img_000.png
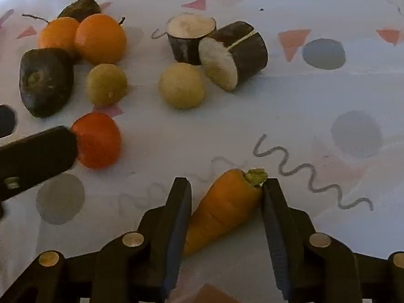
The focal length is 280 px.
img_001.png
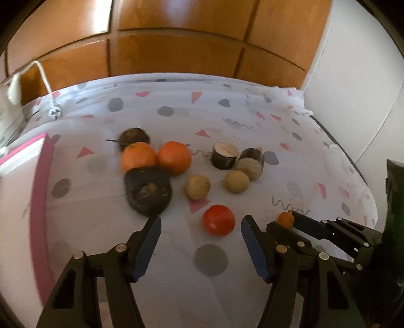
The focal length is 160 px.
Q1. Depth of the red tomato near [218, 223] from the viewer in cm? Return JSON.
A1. {"result_cm": 13.3}

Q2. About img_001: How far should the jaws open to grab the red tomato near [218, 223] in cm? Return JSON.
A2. {"result_cm": 3.1}

